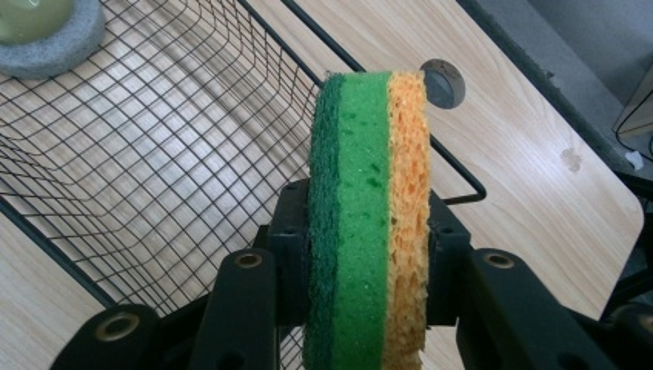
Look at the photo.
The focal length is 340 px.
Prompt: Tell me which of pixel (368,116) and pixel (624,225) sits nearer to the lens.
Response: Pixel (368,116)

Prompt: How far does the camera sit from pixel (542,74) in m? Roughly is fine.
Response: 1.20m

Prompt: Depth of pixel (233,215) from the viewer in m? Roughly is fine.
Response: 0.23m

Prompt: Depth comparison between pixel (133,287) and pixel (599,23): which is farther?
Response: Pixel (599,23)

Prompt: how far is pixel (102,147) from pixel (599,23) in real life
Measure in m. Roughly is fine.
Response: 1.80m

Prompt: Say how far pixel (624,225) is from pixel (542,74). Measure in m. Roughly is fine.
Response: 1.09m

